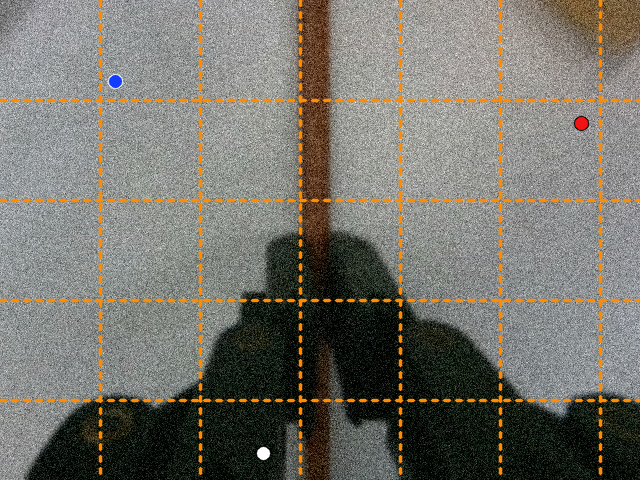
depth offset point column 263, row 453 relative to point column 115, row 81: -5.9 centimeters
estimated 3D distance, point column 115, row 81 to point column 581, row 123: 11.9 centimeters
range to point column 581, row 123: 11.6 centimeters
